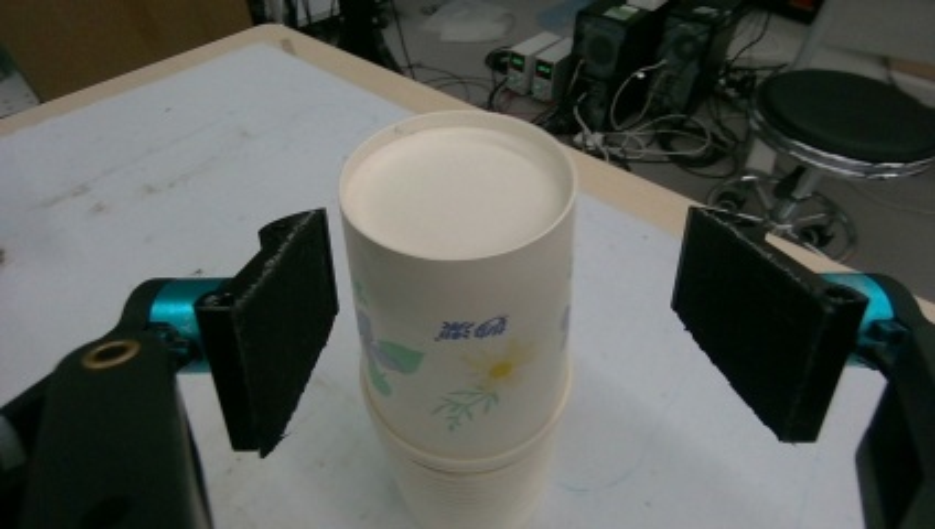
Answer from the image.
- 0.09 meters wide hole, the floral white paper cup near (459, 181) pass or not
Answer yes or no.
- yes
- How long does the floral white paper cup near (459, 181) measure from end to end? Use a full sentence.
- The object referred to as the floral white paper cup near (459, 181) is roughly 0.097 meters long.
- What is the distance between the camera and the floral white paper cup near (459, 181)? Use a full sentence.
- The distance from the camera to the floral white paper cup near (459, 181) is 0.114 meters.
